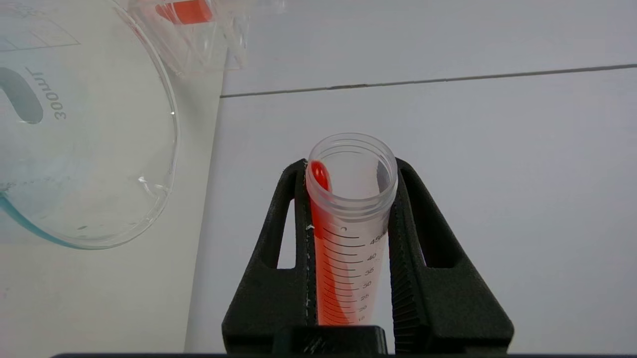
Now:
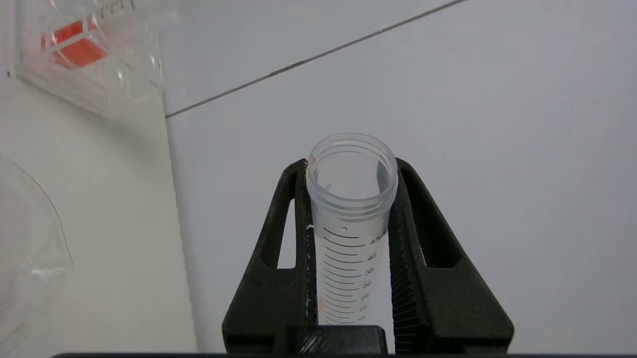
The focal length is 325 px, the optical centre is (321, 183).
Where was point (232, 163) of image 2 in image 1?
[273, 156]
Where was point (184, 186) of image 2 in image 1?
[220, 164]
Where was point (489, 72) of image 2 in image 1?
[536, 142]
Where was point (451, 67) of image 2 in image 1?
[502, 128]
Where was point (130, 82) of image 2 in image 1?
[212, 52]
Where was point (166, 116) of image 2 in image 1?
[221, 96]
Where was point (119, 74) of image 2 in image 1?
[205, 43]
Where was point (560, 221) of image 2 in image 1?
[576, 296]
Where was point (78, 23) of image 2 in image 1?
out of view
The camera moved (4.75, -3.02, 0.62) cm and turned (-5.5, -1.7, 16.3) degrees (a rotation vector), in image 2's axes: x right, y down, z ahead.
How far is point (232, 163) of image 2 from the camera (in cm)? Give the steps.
Match in image 1: (273, 156)
Lens distortion: small
Without the rotation = (273, 156) rotated by (5.5, 1.7, -16.3) degrees = (272, 138)
Disparity in x = 272 - 232 = 40 px
Pixels from centre = 272 - 321 = -49 px
Depth = (focal length * move right - pixels from centre * move ahead) / disparity = (325 * 4.75 - (-49) * 0.62) / 40 = (1543.75 - (-30.38)) / 40 = 1574.13 / 40 = 39.4 cm
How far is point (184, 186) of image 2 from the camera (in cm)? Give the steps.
Match in image 1: (220, 164)
Lens distortion: small
Without the rotation = (220, 164) rotated by (5.5, 1.7, -16.3) degrees = (224, 161)
Disparity in x = 224 - 184 = 40 px
Pixels from centre = 224 - 321 = -97 px
Depth = (focal length * move right - pixels from centre * move ahead) / disparity = (325 * 4.75 - (-97) * 0.62) / 40 = (1543.75 - (-60.14)) / 40 = 1603.89 / 40 = 40.1 cm
